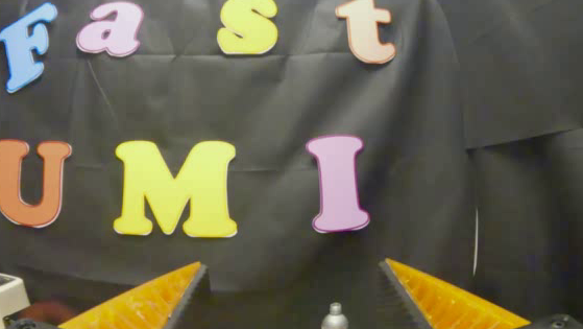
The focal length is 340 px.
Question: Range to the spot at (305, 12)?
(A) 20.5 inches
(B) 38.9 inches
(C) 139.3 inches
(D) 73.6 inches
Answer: B

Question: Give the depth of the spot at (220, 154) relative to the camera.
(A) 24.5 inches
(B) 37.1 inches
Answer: B

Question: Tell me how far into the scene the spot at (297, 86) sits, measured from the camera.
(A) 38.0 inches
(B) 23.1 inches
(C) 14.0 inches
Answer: A

